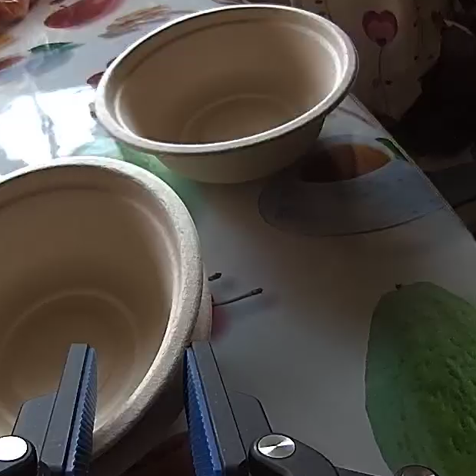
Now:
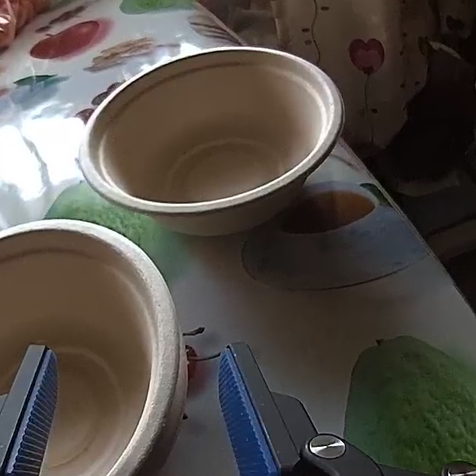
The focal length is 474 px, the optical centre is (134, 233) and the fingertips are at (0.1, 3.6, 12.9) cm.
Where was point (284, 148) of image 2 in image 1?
[298, 100]
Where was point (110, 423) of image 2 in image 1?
[124, 364]
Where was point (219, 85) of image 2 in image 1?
[233, 42]
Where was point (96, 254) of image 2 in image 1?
[112, 190]
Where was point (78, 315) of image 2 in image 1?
[93, 254]
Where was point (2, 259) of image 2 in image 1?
[15, 202]
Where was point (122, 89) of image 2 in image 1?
[138, 44]
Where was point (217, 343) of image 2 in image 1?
[233, 288]
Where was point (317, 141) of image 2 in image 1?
[331, 88]
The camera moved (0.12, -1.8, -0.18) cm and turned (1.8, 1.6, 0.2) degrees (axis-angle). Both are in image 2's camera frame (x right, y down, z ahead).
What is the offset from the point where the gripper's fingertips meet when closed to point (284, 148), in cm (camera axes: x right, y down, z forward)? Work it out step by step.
In image 1: (298, 100)
Lens distortion: too large to triangulate
Depth by eye ≈ 24.8 cm
Right of the camera ≈ 8.2 cm
Down from the camera ≈ -4.7 cm
Offset = (right, down, depth) − fingertips = (8.2, -4.7, 24.8) − (0.1, 3.6, 12.9) = (8.1, -8.3, 11.9) cm
If I closed now, would that point be between the fingertips? no
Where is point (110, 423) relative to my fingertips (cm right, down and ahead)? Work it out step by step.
In image 1: (124, 364)
Lens distortion: too large to triangulate
Depth by eye ≈ 17.3 cm
Right of the camera ≈ -0.9 cm
Down from the camera ≈ 7.3 cm
Offset = (right, down, depth) − fingertips = (-0.9, 7.3, 17.3) − (0.1, 3.6, 12.9) = (-1.0, 3.7, 4.4) cm
If I closed now, would that point be between the fingertips? no
